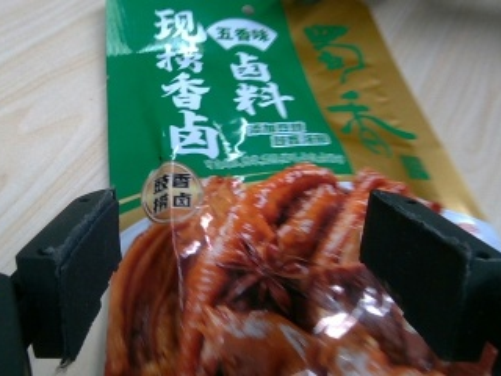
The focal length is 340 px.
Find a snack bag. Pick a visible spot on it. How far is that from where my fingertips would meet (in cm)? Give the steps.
Where the fingertips would meet: at (240, 210), depth ~ 11.4 cm
Snack bag: at (268, 121), depth ~ 15.7 cm
Ahead = object depth - fingertip depth = 15.7 - 11.4 = 4.3 cm
Right of the fingertips ~ 1.7 cm
Down from the fingertips ~ -3.8 cm
Straight-line distance = sqrt(ahead**2 + right**2 + down**2) = sqrt(4.3**2 + 1.7**2 + (-3.8)**2) = 6.0 cm
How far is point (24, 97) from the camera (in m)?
0.161
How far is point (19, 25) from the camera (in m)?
0.187
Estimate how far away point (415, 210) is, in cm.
8.1
